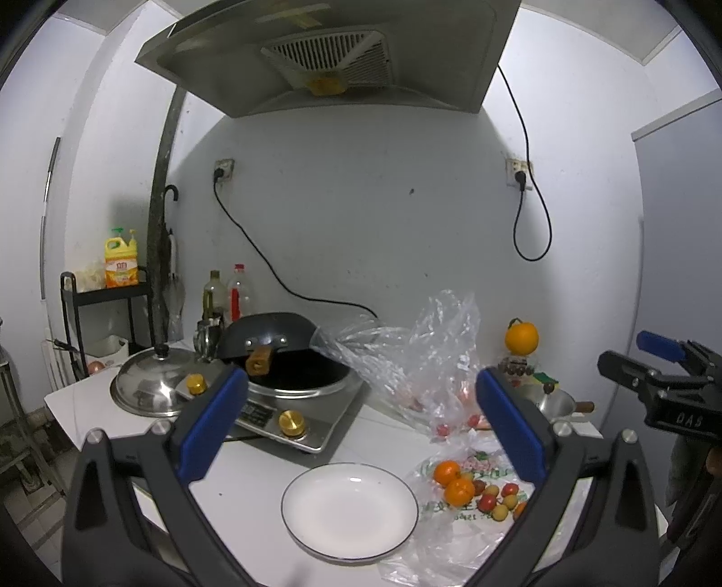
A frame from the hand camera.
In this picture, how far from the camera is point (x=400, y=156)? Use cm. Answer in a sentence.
The z-distance from the camera to point (x=400, y=156) is 75.9 cm.

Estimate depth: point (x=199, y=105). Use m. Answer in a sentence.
Looking through the camera, point (x=199, y=105) is about 0.877 m away.

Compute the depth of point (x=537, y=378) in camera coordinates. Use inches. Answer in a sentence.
In camera coordinates, point (x=537, y=378) has a depth of 27.6 in.

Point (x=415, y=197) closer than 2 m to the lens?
Yes.

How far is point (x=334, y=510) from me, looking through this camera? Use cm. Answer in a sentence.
Measured from the camera, point (x=334, y=510) is 29.2 cm away.

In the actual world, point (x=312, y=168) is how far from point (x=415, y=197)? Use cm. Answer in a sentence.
As the crow flies, point (x=312, y=168) to point (x=415, y=197) is 33.9 cm.

